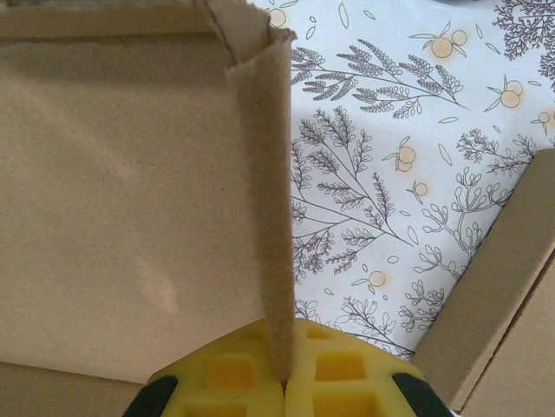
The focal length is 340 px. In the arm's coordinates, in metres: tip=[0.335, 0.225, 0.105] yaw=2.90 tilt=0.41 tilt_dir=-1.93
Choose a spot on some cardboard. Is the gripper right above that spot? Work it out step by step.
Cardboard: pixel (484, 355)
Spot straight below the gripper: (273, 269)
Offset right in the picture ≈ 0.094 m
Offset up in the picture ≈ -0.034 m
Picture right, in the arm's axes = (cos(yaw), sin(yaw)) = (cos(2.90), sin(2.90)) = (-0.971, 0.239)
Picture up, in the arm's axes = (-sin(yaw), cos(yaw)) = (-0.239, -0.971)
Move = offset right · picture right + offset up · picture up = 0.094 · (-0.971, 0.239) + (-0.034) · (-0.239, -0.971) = (-0.083, 0.055) m
Goal = tip + move = (0.335, 0.225) + (-0.083, 0.055) = (0.252, 0.280) m
Length of the move = √((-0.083)² + 0.055²) = 0.100 m
Lined up (within 0.02 m)? 0.100 ≥ 0.02, so no
